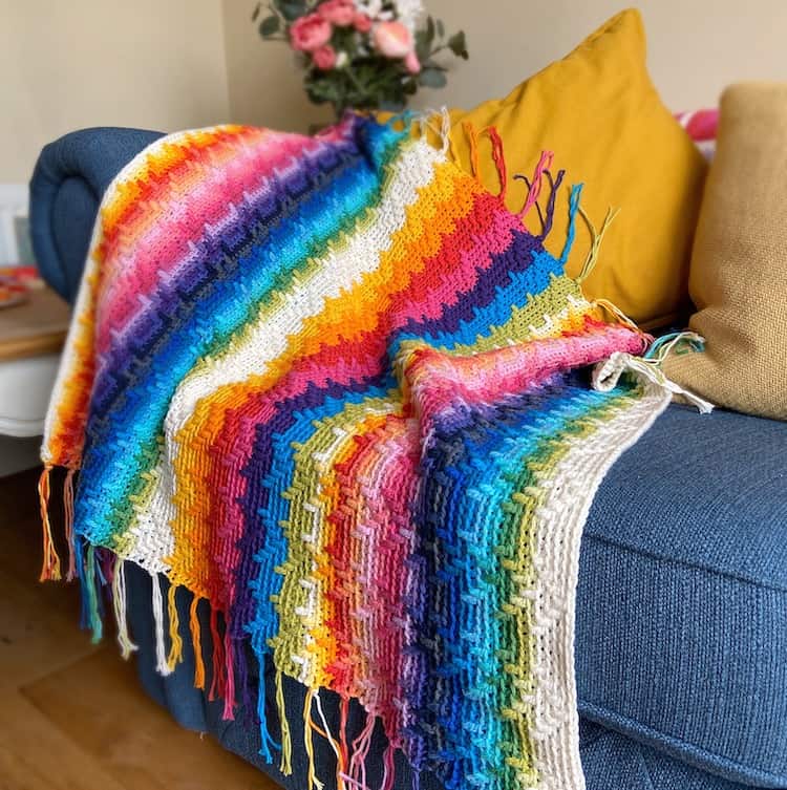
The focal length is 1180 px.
What distance separates the sofa armrest from the camera? (Unit: meters)
1.51 m
what is distance of the spot at (178, 446) to the camera
(Unit: meters)
1.34 m
What's the distance between the yarn tassel at (46, 527) and the sofa armrest at (76, 196)? (Unit: meters)
0.42 m
i need the depth for the yellow cushion at (609, 165)
(Unit: meters)
1.55 m
Determine whether the yarn tassel at (46, 527) is positioned at a distance of less than 3.1 m from the camera.
yes
Distance of the spot at (596, 191) from the lens? (Unit: meters)
1.54 m
